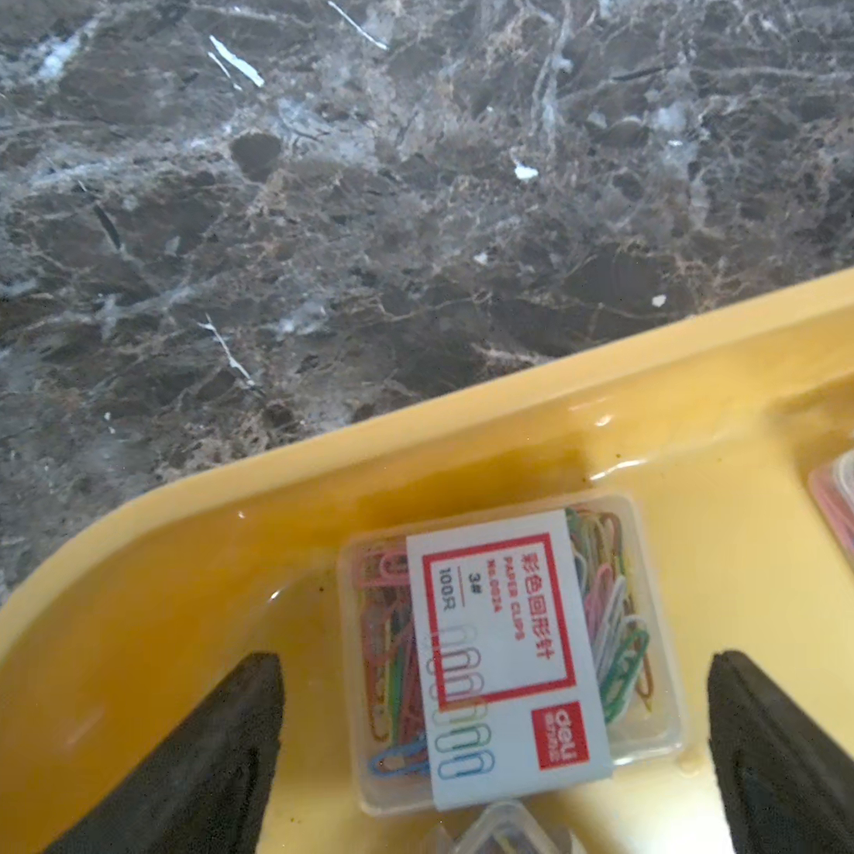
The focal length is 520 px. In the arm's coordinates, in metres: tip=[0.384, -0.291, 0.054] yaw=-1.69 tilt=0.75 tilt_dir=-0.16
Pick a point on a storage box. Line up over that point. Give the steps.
Storage box: at (477, 425)
Where the gripper would land: (489, 666)
Gap right in the picture ≈ -0.004 m
Gap up in the picture ≈ 0.040 m
Picture right, in the arm's axes = (cos(yaw), sin(yaw)) = (cos(-1.69), sin(-1.69)) = (-0.119, -0.993)
Picture up, in the arm's axes = (-sin(yaw), cos(yaw)) = (0.993, -0.119)
Move = gap right · picture right + gap up · picture up = -0.004 · (-0.119, -0.993) + 0.040 · (0.993, -0.119) = (0.040, -0.001) m
Goal = tip + move = (0.384, -0.291) + (0.040, -0.001) = (0.424, -0.292) m
Length of the move = √(0.040² + (-0.001)²) = 0.040 m
Lined up before the move (within 0.02 m)? 0.040 ≥ 0.02, so no
